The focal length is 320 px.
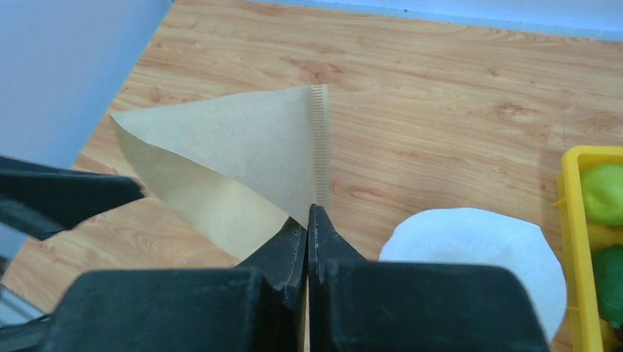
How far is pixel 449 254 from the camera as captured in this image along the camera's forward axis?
0.210m

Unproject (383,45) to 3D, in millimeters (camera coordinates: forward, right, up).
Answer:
(565, 136, 233)

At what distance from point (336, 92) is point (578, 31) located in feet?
1.282

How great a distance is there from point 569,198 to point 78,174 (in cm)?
47.2

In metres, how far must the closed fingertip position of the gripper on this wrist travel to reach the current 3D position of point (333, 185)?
0.346

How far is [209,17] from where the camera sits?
69.5 centimetres

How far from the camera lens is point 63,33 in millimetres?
595

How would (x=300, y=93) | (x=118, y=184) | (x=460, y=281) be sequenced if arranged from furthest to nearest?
1. (x=118, y=184)
2. (x=300, y=93)
3. (x=460, y=281)

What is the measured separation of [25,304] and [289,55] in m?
0.640

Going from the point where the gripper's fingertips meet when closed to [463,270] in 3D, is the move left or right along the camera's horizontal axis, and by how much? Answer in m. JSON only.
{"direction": "right", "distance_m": 0.023}

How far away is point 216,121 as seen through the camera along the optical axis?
140mm

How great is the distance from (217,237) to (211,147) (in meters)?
0.064

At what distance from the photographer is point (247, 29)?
65.7 cm

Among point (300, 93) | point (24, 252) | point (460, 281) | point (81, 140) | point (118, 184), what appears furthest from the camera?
point (81, 140)

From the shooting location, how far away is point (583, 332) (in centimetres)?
31.8

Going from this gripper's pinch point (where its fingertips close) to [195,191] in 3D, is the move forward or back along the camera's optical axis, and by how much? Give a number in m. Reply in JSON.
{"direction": "forward", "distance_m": 0.022}

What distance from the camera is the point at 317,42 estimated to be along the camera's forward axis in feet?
1.973

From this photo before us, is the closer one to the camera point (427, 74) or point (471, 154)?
point (471, 154)

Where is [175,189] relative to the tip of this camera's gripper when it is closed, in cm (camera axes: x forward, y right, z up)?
(2.3, -6.7, 0.9)

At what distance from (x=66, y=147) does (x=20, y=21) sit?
0.236 m

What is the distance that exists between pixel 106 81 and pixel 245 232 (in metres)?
0.704

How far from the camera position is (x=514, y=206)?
424 mm

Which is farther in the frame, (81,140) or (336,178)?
(81,140)

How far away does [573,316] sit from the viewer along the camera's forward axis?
35.4 cm

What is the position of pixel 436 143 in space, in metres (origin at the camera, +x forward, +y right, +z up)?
(0.480, 0.195, 0.047)

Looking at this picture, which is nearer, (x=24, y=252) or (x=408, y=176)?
(x=408, y=176)

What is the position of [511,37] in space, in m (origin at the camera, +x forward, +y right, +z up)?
(0.513, 0.335, 0.225)
